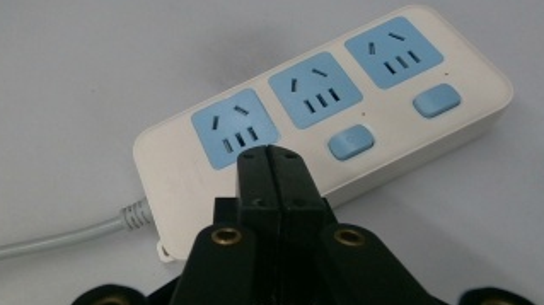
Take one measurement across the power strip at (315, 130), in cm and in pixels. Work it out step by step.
Real size ≈ 7.2 cm
Edges: (283, 63), (348, 198)
Size in pixels = √((348 − 283)² + (198 − 63)²) = 150 px
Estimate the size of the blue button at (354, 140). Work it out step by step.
Real size ≈ 1.8 cm
Edges: (331, 152), (369, 133)
Size in pixels = √((369 − 331)² + (152 − 133)²) = 42 px
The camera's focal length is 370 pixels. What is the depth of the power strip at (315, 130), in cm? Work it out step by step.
Distance = focal length × real size ÷ size in pixels = 370 × 7.2 ÷ 150 = 17.8 cm
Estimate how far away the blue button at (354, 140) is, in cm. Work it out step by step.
Distance = focal length × real size ÷ size in pixels = 370 × 1.8 ÷ 42 = 15.9 cm
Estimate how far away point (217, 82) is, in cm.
22.3
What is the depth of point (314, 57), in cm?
17.9
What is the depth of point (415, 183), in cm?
17.3
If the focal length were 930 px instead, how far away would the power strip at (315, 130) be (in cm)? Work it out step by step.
Distance = focal length × real size ÷ size in pixels = 930 × 7.2 ÷ 150 = 44.6 cm
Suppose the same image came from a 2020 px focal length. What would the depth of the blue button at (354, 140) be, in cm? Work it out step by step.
Distance = focal length × real size ÷ size in pixels = 2020 × 1.8 ÷ 42 = 86.6 cm
